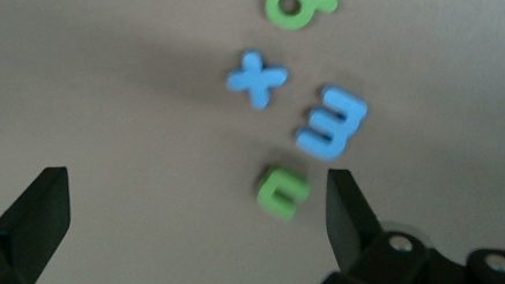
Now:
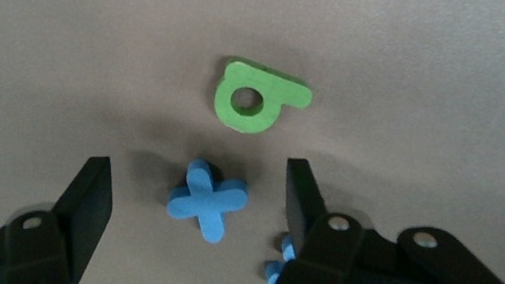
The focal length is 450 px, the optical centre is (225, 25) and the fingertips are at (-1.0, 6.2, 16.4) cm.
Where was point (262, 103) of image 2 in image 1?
[300, 8]
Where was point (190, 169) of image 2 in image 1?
[244, 55]
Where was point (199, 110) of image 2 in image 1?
[252, 12]
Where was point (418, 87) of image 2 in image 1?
[418, 1]
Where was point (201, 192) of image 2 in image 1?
[252, 71]
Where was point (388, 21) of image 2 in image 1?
out of view
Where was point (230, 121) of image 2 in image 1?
[276, 21]
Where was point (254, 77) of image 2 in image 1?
out of view
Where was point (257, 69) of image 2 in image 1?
out of view
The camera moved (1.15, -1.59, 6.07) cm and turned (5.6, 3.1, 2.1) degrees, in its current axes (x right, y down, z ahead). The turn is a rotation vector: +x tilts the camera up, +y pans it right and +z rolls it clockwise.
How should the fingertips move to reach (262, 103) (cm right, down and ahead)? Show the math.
Same point in image 1: (300, 8)
Lens distortion: small
Without the rotation = (300, 8) rotated by (-5.6, -3.1, -2.1) degrees = (275, 50)
Shift in y = 50 - 103 = -53 px
Pixels from centre = 50 - 25 = 25 px
Depth = (focal length × move down - pixels from centre × move ahead) / shift = (450 × (-1.59) - 25 × 6.07) / (-53) = (-715.5 - 151.75) / (-53) = -867.25 / (-53) = 16.4 cm
Right of the camera = (x - centre x) × depth / focal length = (262 - 225) × 16.4 / 450 = 1.3 cm
Down from the camera = (y - centre y) × depth / focal length = (103 - 25) × 16.4 / 450 = 2.8 cm
From the fingertips = (right, down, depth) - fingertips = (1.3, 2.8, 16.4) - (-1.0, 6.2, 16.4) = (2.3, -3.4, 0.0) cm
If I closed now, would that point be between the fingertips? no
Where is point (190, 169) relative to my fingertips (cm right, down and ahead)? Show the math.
Same point in image 1: (244, 55)
Lens distortion: small
Without the rotation = (244, 55) rotated by (-5.6, -3.1, -2.1) degrees = (222, 99)
Shift in y = 99 - 169 = -70 px
Pixels from centre = 99 - 25 = 74 px
Depth = (focal length × move down - pixels from centre × move ahead) / shift = (450 × (-1.59) - 74 × 6.07) / (-70) = (-715.5 - 449.18) / (-70) = -1164.68 / (-70) = 16.6 cm
Right of the camera = (x - centre x) × depth / focal length = (190 - 225) × 16.6 / 450 = -1.3 cm
Down from the camera = (y - centre y) × depth / focal length = (169 - 25) × 16.6 / 450 = 5.3 cm
From the fingertips = (right, down, depth) - fingertips = (-1.3, 5.3, 16.6) - (-1.0, 6.2, 16.4) = (-0.3, -0.9, 0.2) cm
If I closed now, would that point be between the fingertips? yes
